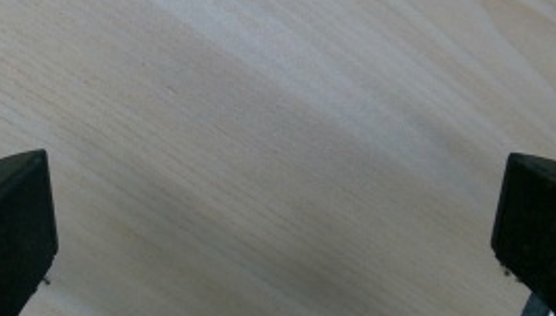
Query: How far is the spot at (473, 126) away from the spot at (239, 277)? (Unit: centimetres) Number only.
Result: 8.6
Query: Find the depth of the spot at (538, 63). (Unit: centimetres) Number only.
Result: 15.5
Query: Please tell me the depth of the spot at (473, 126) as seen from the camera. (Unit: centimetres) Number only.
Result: 14.7
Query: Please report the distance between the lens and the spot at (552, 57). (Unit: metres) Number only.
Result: 0.157
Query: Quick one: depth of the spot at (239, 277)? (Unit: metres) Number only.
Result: 0.126
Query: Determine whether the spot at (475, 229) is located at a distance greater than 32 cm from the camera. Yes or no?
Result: no
